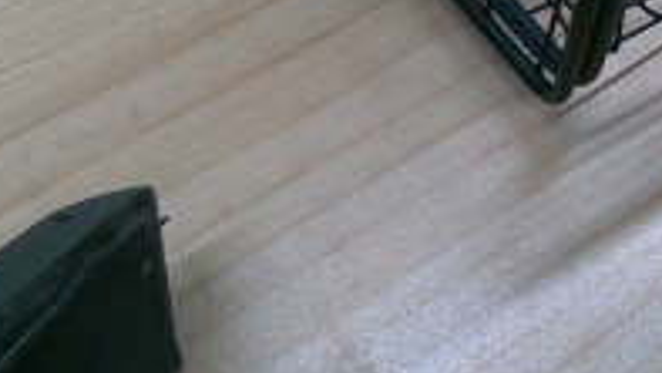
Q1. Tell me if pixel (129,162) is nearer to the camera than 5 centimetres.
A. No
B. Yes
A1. A

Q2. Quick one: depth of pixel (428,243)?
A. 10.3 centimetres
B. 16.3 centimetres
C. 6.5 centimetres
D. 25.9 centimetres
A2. A

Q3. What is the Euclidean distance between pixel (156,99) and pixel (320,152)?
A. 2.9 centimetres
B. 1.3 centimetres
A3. A

